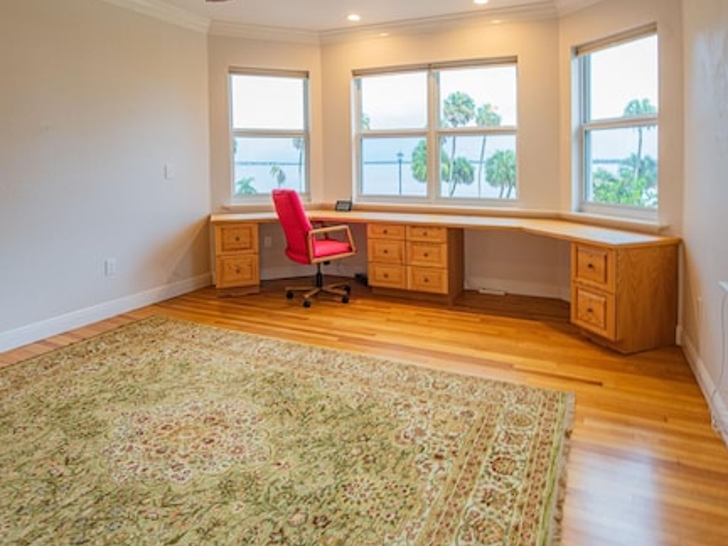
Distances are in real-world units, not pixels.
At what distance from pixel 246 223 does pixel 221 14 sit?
1.90 meters

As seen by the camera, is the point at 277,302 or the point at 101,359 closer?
the point at 101,359

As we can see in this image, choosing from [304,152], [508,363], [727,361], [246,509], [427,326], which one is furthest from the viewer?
[304,152]

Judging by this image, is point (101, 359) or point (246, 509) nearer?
point (246, 509)

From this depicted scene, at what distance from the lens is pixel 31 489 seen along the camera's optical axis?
2104 millimetres

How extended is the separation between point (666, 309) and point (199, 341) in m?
3.09

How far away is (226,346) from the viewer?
3770mm

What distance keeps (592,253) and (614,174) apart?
1094 mm

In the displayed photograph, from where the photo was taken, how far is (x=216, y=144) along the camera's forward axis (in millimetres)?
5552

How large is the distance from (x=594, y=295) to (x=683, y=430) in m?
1.32

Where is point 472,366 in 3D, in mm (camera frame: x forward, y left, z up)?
(3353, -639, -552)

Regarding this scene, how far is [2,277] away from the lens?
12.2 feet

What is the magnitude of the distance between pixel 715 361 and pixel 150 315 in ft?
12.7

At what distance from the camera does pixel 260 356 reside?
3.57 metres

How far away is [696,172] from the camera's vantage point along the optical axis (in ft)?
10.4

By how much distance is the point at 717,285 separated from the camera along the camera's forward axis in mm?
2741

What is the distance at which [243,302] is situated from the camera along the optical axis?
5.02m

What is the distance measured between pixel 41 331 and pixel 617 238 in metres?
4.03

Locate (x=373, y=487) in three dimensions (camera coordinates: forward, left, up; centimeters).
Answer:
(211, -3, -80)

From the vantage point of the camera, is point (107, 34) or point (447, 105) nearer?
point (107, 34)

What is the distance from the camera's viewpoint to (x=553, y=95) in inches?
192

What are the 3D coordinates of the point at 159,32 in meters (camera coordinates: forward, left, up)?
(4.85, 1.77, 2.08)

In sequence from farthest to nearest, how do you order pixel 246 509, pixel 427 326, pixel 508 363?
pixel 427 326 > pixel 508 363 > pixel 246 509
